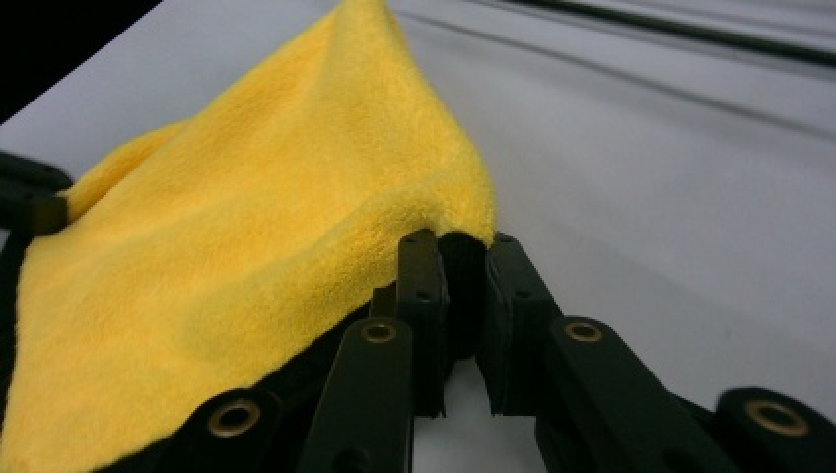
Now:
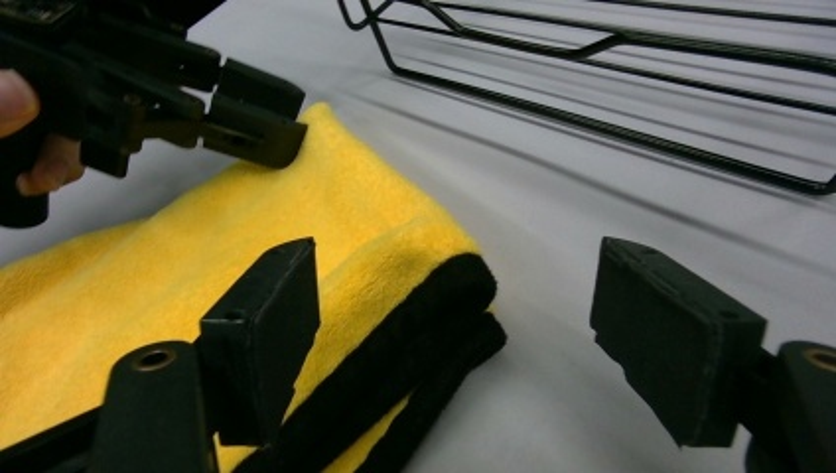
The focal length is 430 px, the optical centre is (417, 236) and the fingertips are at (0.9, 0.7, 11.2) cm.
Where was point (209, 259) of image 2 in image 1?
[238, 183]
